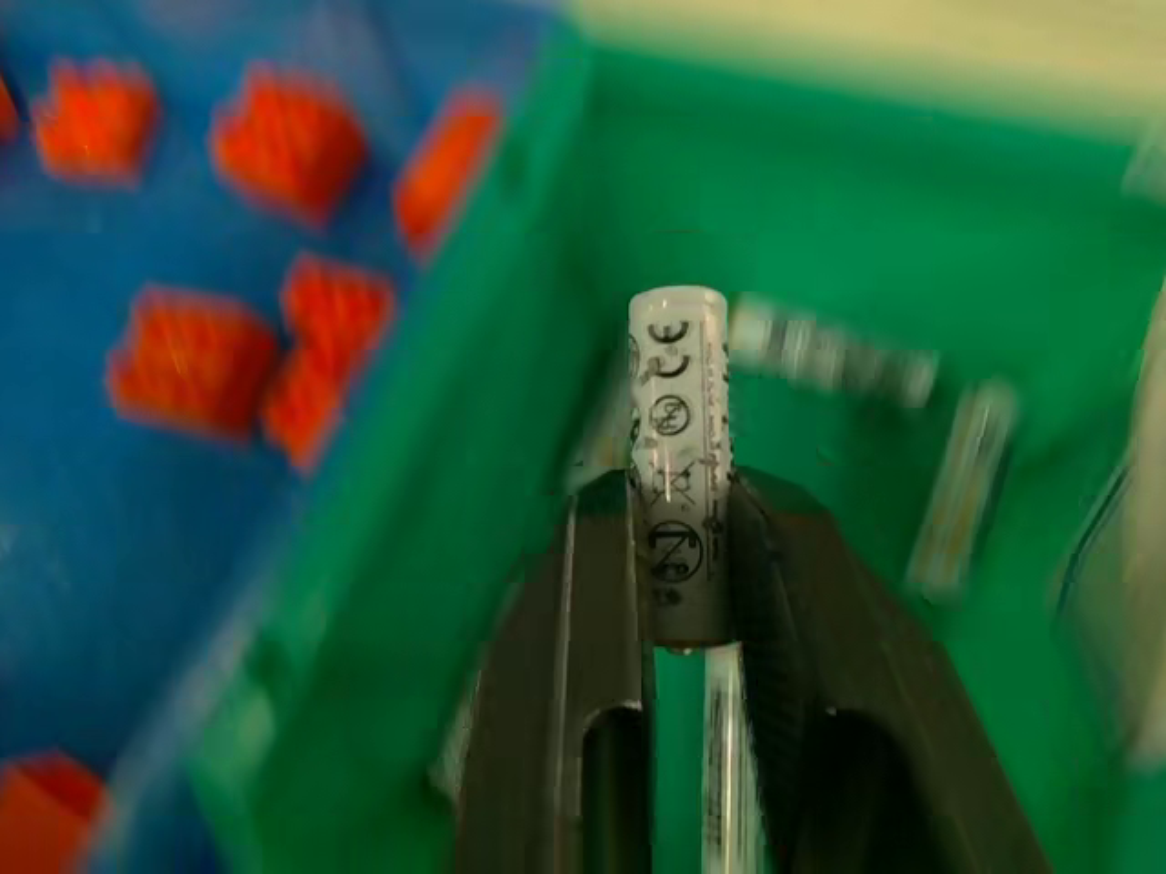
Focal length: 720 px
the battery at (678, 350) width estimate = 1.3 centimeters
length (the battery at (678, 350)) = 4.9 centimeters
